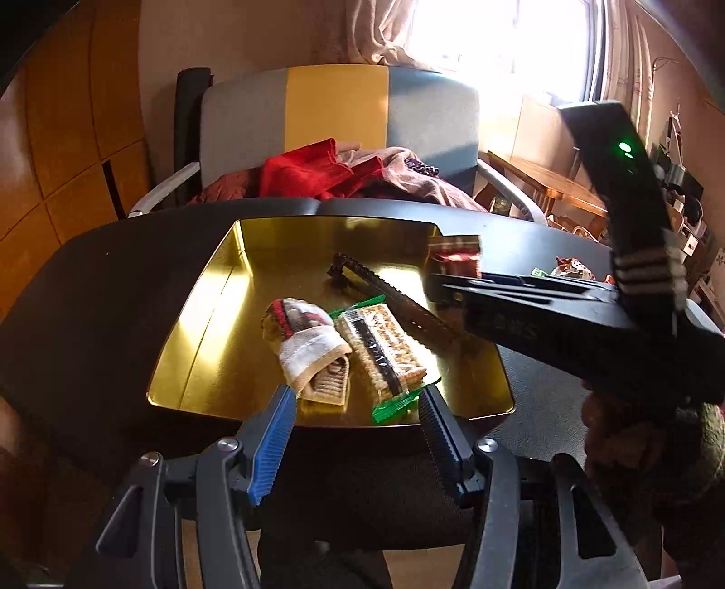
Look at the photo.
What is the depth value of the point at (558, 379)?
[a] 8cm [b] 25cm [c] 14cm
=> b
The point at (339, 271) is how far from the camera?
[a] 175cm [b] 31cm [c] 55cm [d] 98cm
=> b
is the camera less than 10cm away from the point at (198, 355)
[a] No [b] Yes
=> a
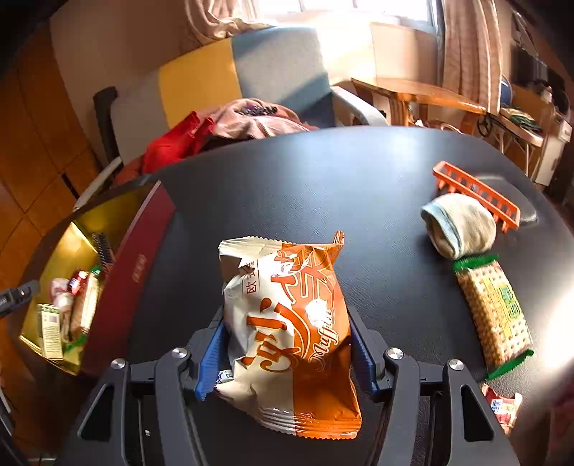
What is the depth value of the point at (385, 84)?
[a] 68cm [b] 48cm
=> a
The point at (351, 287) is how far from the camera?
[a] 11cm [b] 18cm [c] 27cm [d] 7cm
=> b
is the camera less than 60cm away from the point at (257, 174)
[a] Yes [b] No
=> a
